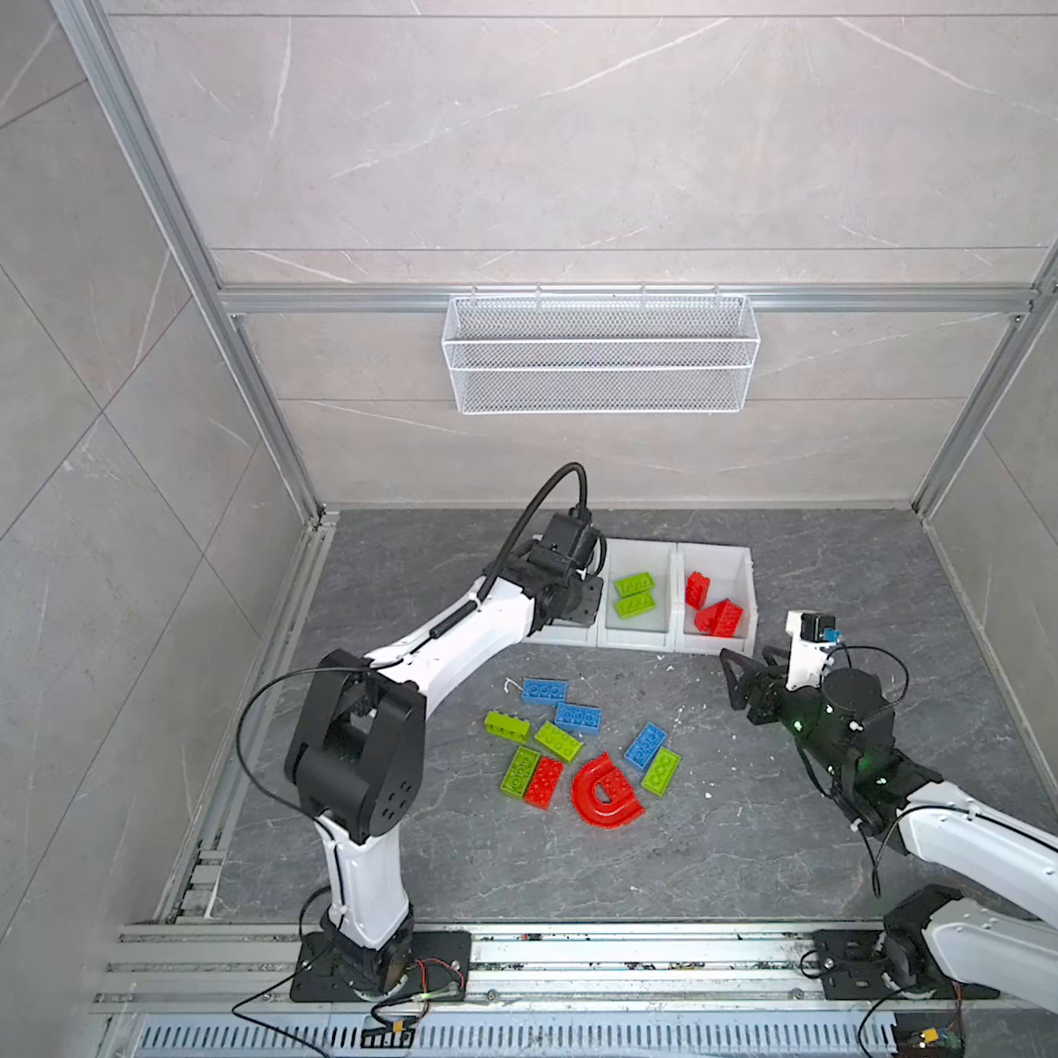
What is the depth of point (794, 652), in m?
0.742
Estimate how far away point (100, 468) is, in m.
0.741
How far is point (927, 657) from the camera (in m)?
1.028
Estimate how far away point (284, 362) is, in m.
1.035
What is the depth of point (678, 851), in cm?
83.8
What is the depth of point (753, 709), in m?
0.759
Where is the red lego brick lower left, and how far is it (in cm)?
(544, 781), 87.5 cm
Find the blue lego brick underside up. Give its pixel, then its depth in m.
(639, 754), 0.904 m
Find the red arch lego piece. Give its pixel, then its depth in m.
(600, 793), 0.881 m
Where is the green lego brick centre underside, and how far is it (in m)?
(663, 766), 0.905 m
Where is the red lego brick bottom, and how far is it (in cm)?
(726, 615), 102.1 cm
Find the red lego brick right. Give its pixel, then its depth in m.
(697, 584), 1.045 m
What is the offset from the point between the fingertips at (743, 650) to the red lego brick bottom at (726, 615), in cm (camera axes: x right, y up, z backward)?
1.4, 3.1, -17.7
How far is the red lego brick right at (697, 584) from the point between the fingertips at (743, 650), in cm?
21.8
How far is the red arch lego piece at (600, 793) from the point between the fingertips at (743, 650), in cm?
27.7
